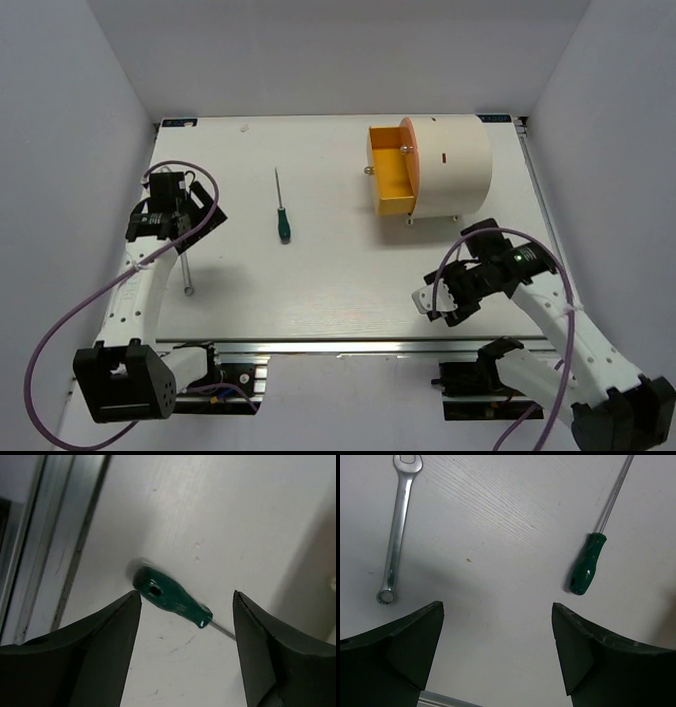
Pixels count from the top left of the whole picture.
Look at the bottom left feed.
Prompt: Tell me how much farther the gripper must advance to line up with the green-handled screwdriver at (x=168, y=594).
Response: 1.9 inches

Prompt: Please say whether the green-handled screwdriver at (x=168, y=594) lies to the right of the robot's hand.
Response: No

